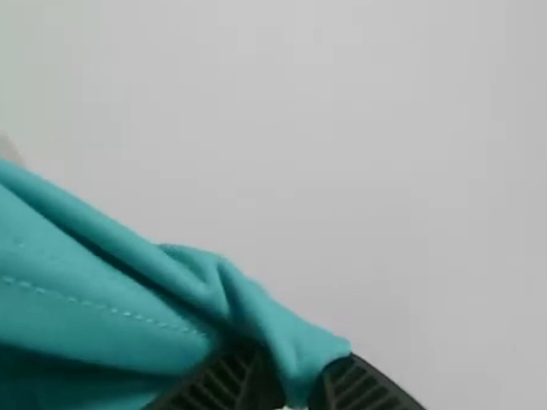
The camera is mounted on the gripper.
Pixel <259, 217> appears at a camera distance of 13.7 inches.
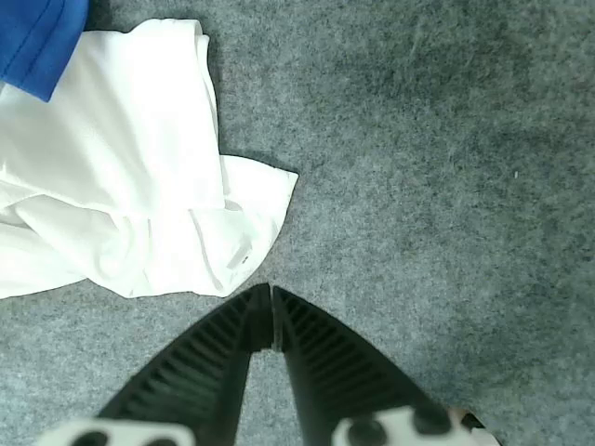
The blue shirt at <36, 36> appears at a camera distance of 6.4 inches.
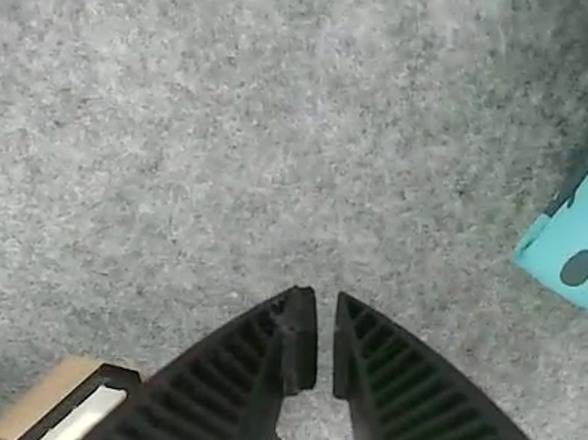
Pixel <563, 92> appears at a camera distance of 8.0 inches.
